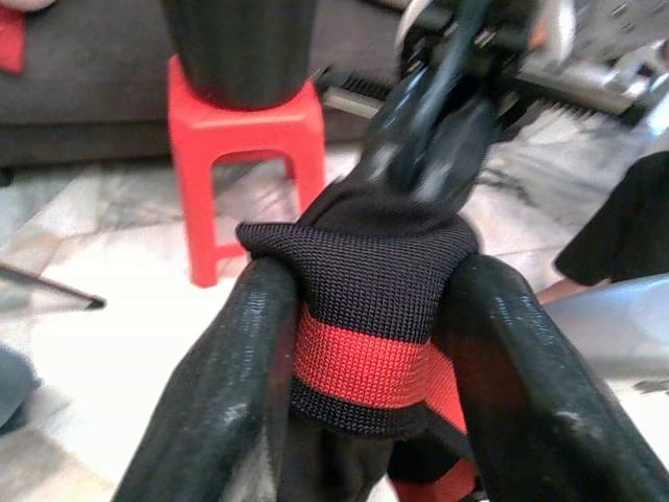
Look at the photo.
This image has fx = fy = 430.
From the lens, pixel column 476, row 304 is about 8 centimeters away.
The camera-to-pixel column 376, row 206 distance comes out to 10 centimeters.
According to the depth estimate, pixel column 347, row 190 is 11 centimeters from the camera.
